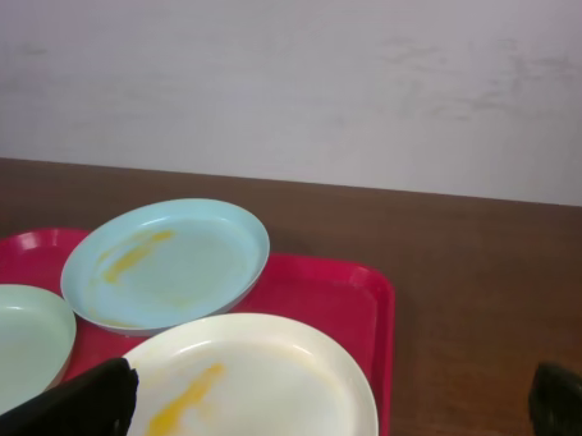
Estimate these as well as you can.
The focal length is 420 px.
Is the white plate at (255, 394) right of the gripper or left of it?
Answer: left
Advance the TCP 6 cm along its approach direction: would it remain short of the white plate at (255, 394)? True or false?
Answer: true
